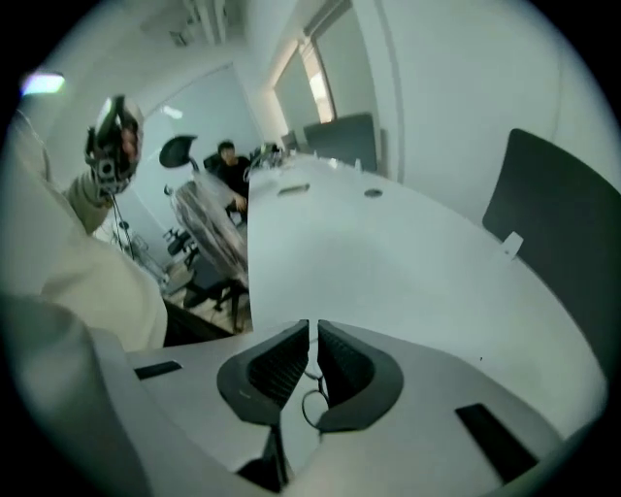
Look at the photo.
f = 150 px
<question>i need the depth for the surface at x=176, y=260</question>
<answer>217.9 centimeters</answer>
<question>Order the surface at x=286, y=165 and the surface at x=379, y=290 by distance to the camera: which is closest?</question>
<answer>the surface at x=379, y=290</answer>
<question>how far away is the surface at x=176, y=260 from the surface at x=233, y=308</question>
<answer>218.8 centimeters</answer>
